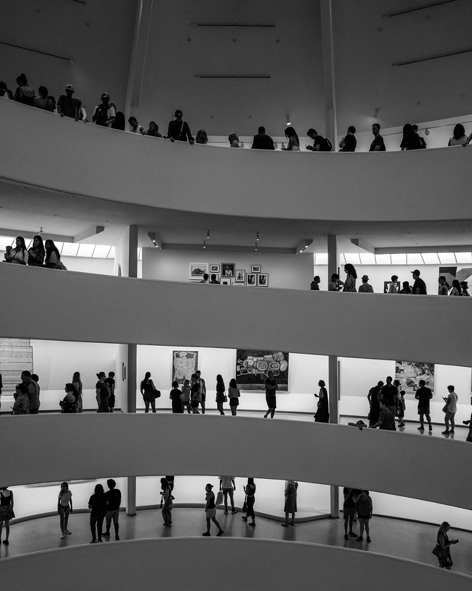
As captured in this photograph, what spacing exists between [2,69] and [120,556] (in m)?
15.2

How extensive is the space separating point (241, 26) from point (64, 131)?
7476 millimetres

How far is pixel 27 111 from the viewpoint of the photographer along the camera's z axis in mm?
13250

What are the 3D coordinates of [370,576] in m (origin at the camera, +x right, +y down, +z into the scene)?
(3.67, 7.63, 14.47)

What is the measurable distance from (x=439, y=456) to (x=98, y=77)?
1577 centimetres

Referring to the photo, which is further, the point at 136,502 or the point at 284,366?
the point at 284,366

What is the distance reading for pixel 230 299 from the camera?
1523 centimetres

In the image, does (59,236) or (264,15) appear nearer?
(264,15)

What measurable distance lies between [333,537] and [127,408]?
7.28 meters

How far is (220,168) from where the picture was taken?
15.3 m

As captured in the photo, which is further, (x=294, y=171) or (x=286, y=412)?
(x=286, y=412)

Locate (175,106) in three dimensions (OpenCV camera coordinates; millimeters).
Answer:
(-2130, -6643, 18703)

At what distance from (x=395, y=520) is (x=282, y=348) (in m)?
7.41

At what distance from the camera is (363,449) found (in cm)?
1491

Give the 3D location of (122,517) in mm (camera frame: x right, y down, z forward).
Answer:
(-3595, 7036, 16828)

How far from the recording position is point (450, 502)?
554 inches

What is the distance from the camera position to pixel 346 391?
22375mm

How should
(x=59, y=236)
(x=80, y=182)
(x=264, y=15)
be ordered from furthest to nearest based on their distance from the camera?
(x=59, y=236), (x=264, y=15), (x=80, y=182)

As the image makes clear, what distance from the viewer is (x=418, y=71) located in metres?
17.2

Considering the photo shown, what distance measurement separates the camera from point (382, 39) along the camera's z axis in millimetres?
16922

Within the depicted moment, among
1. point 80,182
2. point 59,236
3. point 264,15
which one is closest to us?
point 80,182

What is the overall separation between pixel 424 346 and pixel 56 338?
9.78 m

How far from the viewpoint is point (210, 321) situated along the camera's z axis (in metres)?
15.2
